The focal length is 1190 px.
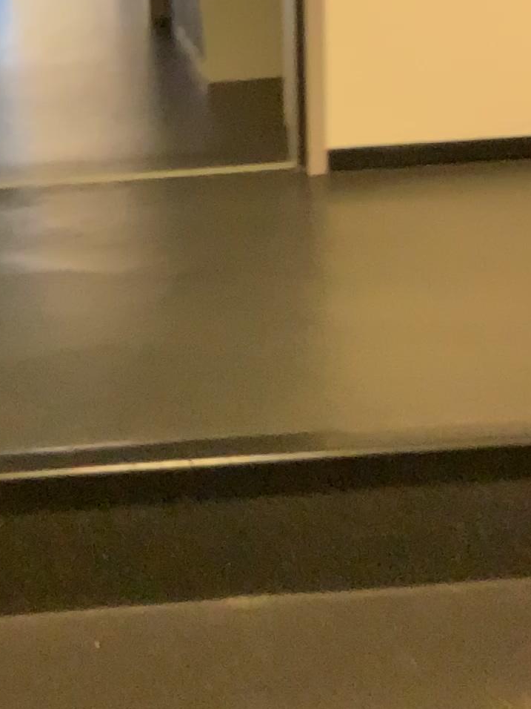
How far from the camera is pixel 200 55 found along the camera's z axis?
12.7ft

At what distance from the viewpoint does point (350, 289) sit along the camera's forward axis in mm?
1742

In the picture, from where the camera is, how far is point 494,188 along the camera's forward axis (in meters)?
2.25

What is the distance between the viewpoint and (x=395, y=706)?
1171mm

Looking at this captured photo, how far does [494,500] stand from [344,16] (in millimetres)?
1297

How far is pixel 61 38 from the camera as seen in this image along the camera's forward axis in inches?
177

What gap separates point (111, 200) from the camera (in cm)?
227

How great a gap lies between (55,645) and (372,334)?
58 centimetres

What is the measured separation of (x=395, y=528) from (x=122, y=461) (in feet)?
0.98

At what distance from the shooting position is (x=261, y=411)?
137cm

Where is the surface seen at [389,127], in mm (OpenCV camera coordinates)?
(251, -459, 2414)

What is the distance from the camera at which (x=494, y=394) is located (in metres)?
1.40

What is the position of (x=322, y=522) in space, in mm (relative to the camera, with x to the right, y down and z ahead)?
(60, 178, 1302)

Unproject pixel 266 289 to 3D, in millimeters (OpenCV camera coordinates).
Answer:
(2, -96, 1753)

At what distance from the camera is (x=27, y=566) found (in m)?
1.29
